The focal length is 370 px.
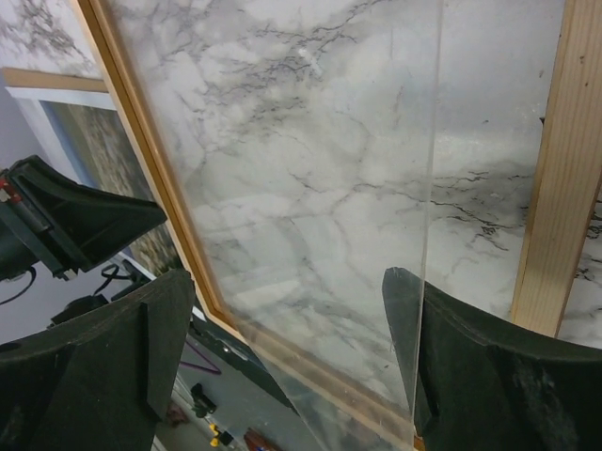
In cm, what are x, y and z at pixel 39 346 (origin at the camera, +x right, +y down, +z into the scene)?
(-5.3, 2.4, 7.3)

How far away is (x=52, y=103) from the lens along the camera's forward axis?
0.476 m

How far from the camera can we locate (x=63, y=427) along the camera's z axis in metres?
0.069

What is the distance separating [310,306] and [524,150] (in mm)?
208

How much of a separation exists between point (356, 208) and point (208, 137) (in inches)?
5.25

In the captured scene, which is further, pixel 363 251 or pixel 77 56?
pixel 77 56

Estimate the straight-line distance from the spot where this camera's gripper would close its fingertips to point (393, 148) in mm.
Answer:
80

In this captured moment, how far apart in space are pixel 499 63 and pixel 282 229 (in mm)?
179

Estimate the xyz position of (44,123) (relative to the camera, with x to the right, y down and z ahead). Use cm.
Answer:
(-38.8, -15.6, 54.7)

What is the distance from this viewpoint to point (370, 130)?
0.588ft

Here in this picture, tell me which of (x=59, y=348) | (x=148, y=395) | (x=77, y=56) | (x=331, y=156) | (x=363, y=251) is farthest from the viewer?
(x=77, y=56)

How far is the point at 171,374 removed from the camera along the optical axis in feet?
0.404

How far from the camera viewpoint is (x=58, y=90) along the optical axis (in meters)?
0.432

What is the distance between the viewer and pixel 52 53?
1.309 feet

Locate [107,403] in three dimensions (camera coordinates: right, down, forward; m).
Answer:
(-0.045, 0.041, 0.084)

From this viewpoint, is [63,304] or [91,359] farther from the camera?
[63,304]

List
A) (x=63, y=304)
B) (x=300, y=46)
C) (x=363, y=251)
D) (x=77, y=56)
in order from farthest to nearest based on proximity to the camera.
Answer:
(x=63, y=304) → (x=77, y=56) → (x=363, y=251) → (x=300, y=46)

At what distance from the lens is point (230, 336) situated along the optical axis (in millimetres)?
482

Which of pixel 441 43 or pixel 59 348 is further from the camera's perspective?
pixel 441 43

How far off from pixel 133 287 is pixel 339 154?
56.2cm

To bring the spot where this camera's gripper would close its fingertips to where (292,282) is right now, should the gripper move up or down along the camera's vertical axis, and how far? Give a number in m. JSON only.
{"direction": "down", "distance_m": 0.026}

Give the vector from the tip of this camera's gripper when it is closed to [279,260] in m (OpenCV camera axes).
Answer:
(-0.013, 0.007, 0.152)

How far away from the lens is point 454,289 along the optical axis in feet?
0.639

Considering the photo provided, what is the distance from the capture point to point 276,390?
0.471 m

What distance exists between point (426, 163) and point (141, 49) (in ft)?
0.767

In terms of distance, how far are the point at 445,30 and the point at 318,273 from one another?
0.590 feet

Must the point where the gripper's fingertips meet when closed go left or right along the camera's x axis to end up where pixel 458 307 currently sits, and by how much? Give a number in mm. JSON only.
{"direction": "right", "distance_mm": 47}
